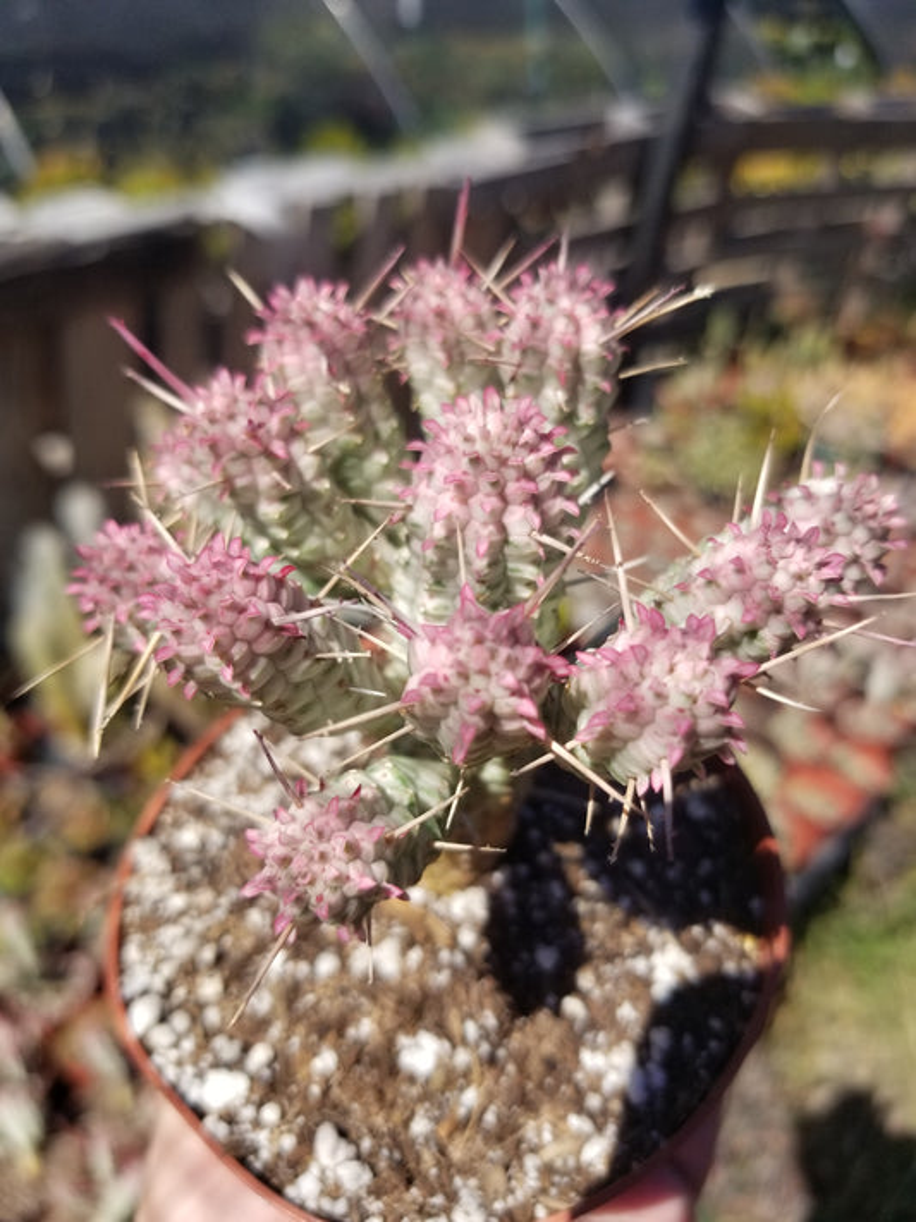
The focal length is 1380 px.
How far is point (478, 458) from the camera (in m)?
0.177
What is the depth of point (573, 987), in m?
0.237
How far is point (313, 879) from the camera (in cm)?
17.1
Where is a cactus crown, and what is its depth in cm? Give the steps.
Position in the image: (444, 566)
Endpoints: (93, 545), (877, 580)
Size in the image = sqrt((877 - 93)^2 + (580 - 545)^2) = 785 px
Physical size: about 10.8 cm
Distance = focal length * physical size / size in the image = 1380 * 10.8 / 785 = 19.0 cm
